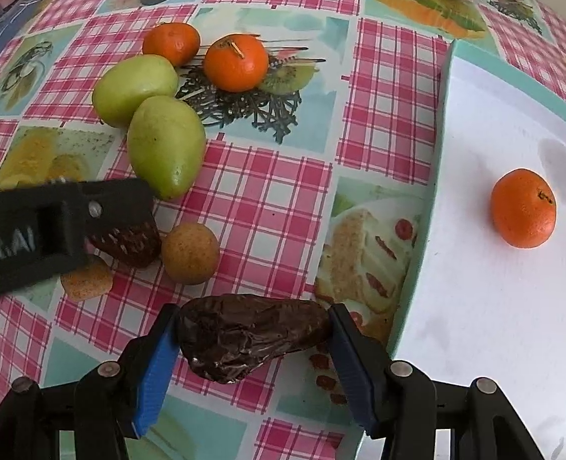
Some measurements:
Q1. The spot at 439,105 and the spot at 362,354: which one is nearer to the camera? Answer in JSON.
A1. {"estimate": "spot at 362,354"}

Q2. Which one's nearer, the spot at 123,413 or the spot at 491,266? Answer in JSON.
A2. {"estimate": "spot at 123,413"}

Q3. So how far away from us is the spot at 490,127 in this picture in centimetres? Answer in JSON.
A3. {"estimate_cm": 15.2}

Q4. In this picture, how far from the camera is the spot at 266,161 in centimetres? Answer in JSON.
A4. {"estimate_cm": 15.3}

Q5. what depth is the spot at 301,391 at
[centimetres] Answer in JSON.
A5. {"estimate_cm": 12.3}

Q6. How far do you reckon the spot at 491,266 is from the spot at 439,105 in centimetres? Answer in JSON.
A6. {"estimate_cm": 8.9}

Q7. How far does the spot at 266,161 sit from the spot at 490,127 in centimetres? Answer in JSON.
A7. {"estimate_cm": 14.2}

